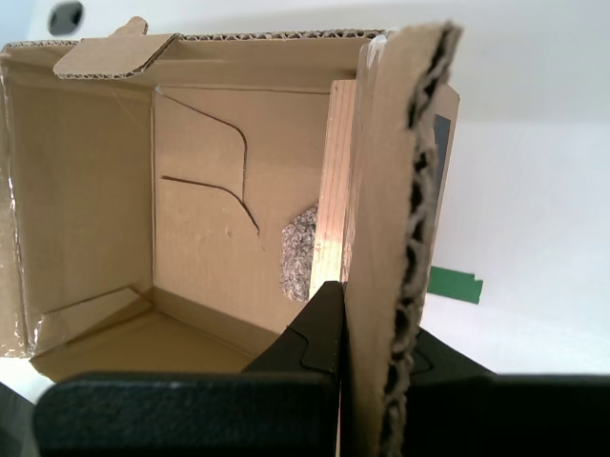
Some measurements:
Can you tell how far pixel column 591, row 221 is from the camera? Roughly is fine. 7 inches
What is the direct line distance between pixel column 585, row 129 and pixel column 163, row 41? Roughly is fine. 7 inches
Give the depth of pixel column 163, row 41 relative to the camera. Roughly is fine. 5 inches
What depth would a depth sensor at the camera report for pixel column 255, row 55? Roughly is fine. 6 inches
Pixel column 269, row 375 closer than pixel column 585, row 129? Answer yes or no. yes
what is distance of pixel column 484, row 332 to the camera
Roughly is fine. 8 inches
